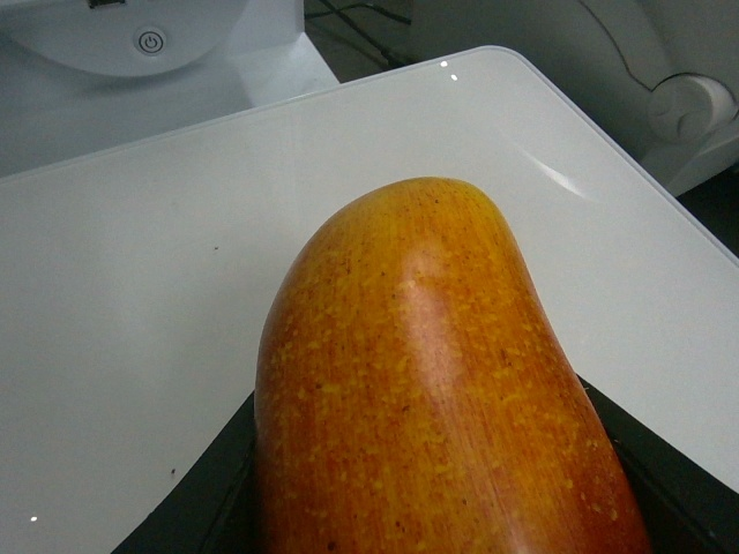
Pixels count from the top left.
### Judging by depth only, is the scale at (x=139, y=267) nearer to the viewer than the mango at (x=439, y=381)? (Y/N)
N

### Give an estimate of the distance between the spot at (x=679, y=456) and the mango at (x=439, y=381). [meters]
0.043 meters

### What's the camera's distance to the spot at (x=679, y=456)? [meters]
0.073 meters

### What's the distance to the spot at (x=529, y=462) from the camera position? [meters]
0.061 meters

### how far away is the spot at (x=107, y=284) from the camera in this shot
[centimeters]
15.5 centimeters

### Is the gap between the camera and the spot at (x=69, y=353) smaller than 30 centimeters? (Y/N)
Y

